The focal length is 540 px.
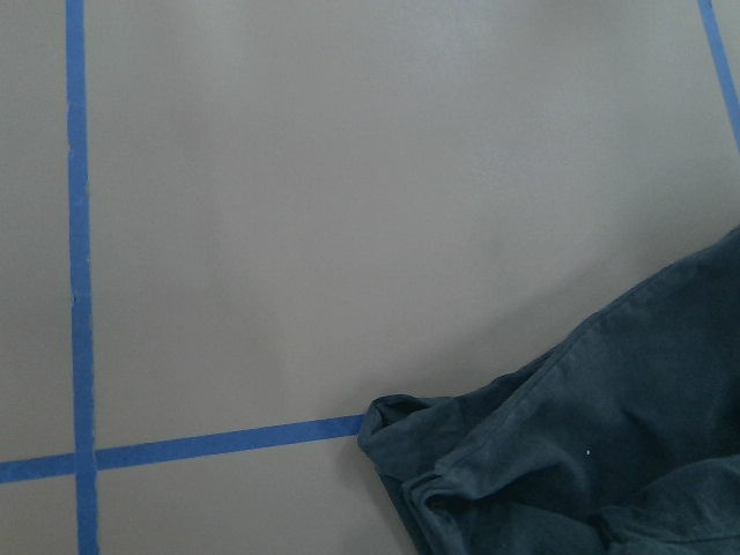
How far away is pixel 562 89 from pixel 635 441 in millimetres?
210

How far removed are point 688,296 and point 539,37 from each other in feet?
0.60

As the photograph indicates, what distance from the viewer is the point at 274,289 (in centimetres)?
29.1

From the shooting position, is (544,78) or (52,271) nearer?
(52,271)

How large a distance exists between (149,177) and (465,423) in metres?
0.21

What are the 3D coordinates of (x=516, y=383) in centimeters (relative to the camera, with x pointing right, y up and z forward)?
(7.8, -5.5, 28.7)

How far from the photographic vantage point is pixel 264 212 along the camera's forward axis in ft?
0.98

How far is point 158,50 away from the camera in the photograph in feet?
1.02

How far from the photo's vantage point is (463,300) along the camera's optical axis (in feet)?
0.99

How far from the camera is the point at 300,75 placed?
1.037 feet

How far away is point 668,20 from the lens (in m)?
0.35

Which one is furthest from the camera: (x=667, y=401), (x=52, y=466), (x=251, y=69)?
(x=251, y=69)

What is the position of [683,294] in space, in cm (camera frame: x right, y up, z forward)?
(17.4, -0.8, 29.9)

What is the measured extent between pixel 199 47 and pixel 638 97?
0.27 meters

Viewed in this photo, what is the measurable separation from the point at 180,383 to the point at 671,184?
308 millimetres

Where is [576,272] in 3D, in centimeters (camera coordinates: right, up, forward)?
(11.9, 0.5, 31.2)

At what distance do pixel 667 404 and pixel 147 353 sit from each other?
27.4cm

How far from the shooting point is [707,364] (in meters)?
0.29

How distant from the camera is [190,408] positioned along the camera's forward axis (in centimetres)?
27.5

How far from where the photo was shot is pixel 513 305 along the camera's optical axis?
0.30 metres

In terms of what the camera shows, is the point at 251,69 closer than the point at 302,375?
No

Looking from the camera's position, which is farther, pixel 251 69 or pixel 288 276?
pixel 251 69

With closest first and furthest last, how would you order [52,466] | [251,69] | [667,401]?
[52,466]
[667,401]
[251,69]
